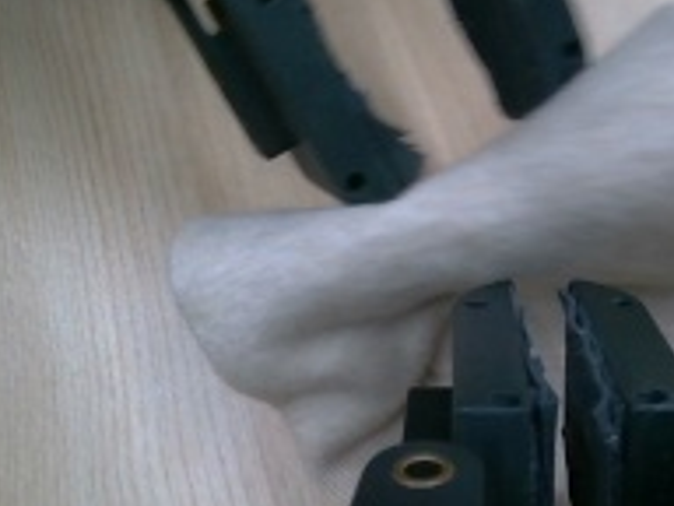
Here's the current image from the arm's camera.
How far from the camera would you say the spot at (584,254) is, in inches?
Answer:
It's about 3.4 inches away.
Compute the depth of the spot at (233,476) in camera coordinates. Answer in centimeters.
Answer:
I'd say 14.0 centimeters.
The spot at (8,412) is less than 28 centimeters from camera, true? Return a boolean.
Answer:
true
